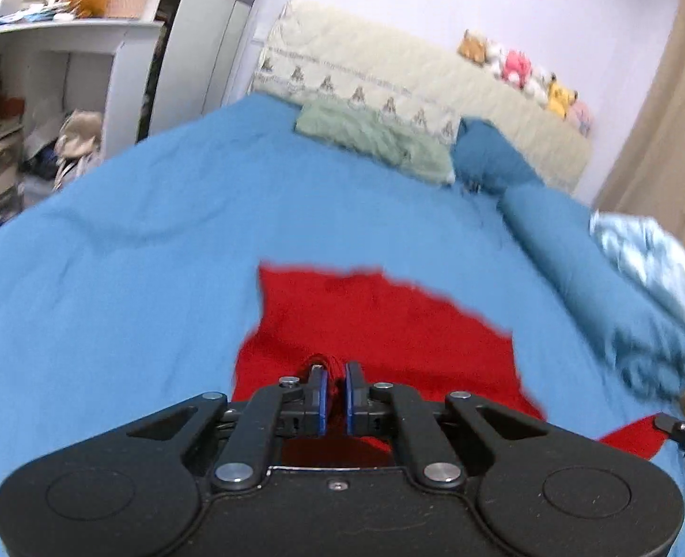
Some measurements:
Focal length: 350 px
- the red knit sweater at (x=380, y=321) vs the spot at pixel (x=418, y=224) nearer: The red knit sweater at (x=380, y=321)
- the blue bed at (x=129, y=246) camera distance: 0.434 meters
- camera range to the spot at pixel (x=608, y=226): 0.865 meters
